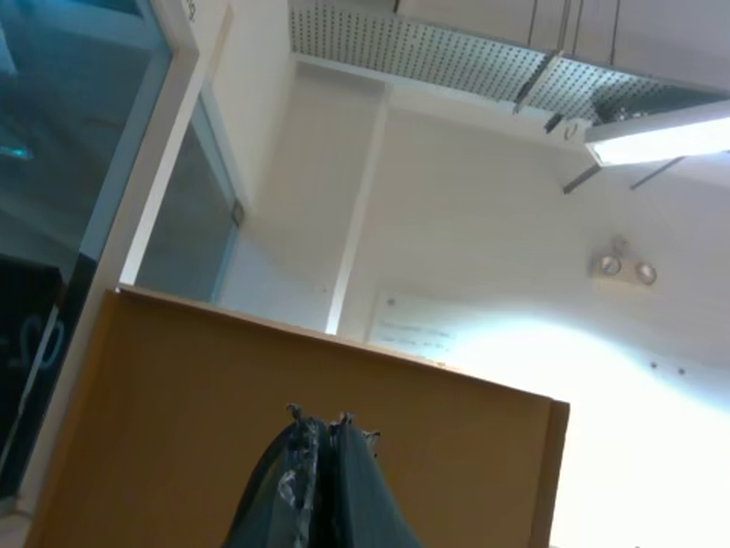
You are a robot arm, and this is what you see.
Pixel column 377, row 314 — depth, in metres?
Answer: 2.181m
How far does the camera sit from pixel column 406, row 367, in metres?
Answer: 0.875m
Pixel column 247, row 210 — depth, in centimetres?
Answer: 201.4cm
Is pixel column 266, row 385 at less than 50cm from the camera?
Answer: nope
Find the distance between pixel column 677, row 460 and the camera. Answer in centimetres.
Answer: 224.9cm
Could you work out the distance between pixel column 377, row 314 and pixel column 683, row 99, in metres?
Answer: 1.360m
